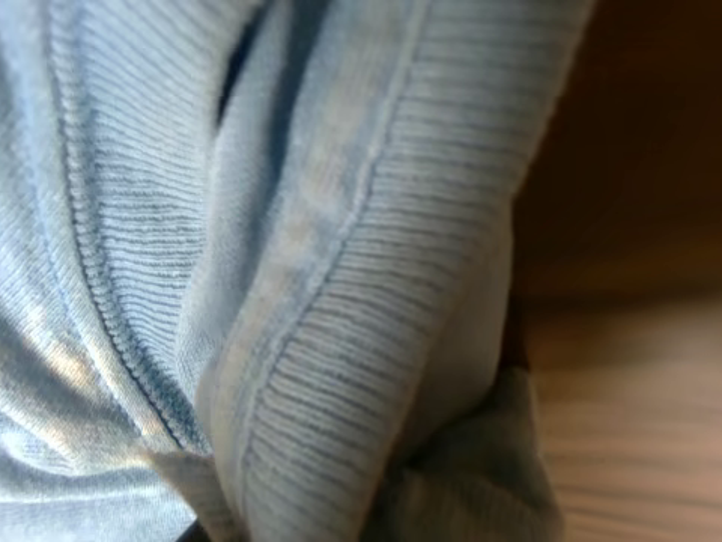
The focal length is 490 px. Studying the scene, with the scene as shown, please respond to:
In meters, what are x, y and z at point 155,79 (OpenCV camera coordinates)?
(-0.043, -0.040, 0.099)

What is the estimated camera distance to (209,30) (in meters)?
0.089

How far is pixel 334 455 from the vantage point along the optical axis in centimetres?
7.9

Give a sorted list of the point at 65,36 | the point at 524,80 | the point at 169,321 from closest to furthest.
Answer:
1. the point at 524,80
2. the point at 65,36
3. the point at 169,321

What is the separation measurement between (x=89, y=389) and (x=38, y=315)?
27 millimetres

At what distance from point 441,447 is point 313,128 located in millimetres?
62

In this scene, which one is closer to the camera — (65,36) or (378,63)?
(378,63)

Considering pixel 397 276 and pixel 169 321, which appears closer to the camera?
pixel 397 276

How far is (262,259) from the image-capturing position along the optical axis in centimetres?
9.3

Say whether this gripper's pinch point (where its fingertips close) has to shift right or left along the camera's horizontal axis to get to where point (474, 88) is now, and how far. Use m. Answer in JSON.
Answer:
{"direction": "right", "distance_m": 0.022}

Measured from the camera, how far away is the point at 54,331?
0.455 feet

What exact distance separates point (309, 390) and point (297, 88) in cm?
5.3

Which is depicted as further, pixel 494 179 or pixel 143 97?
pixel 143 97

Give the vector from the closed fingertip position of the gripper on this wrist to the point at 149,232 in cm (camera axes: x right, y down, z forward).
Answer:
(-4.6, -4.3, 2.1)

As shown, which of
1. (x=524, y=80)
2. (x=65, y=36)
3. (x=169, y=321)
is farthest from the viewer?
(x=169, y=321)

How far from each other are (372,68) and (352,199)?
0.068 feet

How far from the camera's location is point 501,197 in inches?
3.00

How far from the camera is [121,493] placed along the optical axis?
0.534 feet

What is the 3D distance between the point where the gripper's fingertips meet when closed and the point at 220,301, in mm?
37

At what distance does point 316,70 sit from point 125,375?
0.103 metres

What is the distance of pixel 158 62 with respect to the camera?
0.097 metres

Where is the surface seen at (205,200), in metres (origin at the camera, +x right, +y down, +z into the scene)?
(-0.034, -0.015, 0.104)

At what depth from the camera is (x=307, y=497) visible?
0.076 metres

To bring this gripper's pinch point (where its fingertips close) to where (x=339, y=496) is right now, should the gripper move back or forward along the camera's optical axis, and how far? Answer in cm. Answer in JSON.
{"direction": "back", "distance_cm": 1.8}

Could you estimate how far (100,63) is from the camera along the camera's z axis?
4.02 inches

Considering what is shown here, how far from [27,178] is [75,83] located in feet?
0.103

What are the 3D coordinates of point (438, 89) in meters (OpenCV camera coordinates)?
(0.011, -0.027, 0.072)
